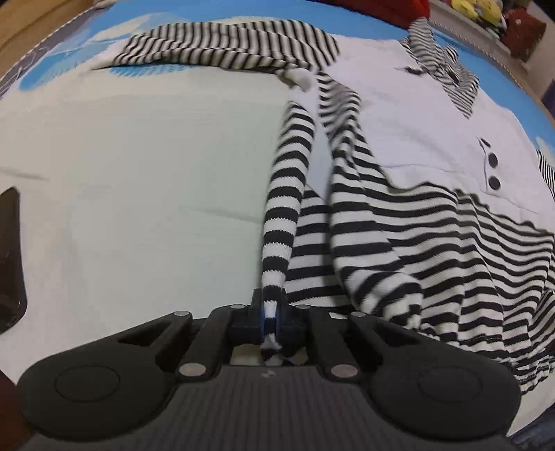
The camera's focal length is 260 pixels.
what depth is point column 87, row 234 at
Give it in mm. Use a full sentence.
Point column 87, row 234 sits 159 millimetres from the camera.

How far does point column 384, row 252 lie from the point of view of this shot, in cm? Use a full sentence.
Point column 384, row 252 lies at roughly 14.3 centimetres from the camera.

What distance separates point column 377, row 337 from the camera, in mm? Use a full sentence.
In camera coordinates, point column 377, row 337 has a depth of 75 millimetres.

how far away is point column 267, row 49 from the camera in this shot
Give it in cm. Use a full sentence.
Point column 267, row 49 sits 28.2 centimetres from the camera.

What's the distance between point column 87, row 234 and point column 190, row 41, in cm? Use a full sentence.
The segment joining point column 87, row 234 and point column 190, row 41 has a length of 31.6 centimetres.

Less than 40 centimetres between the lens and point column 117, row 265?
Yes

